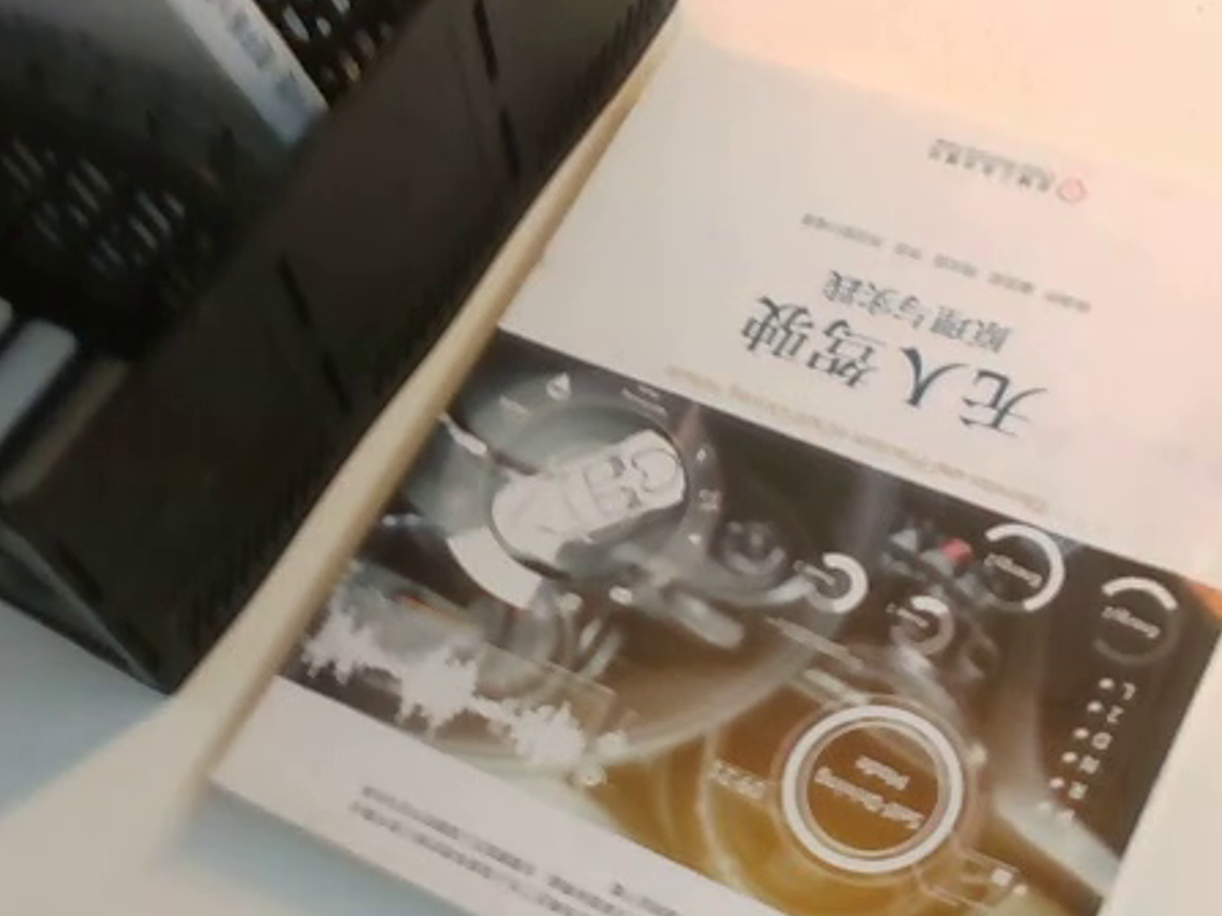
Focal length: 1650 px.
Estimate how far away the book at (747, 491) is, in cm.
38.2
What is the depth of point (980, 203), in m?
0.407
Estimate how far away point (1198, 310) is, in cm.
38.7
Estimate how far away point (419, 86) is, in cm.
37.1
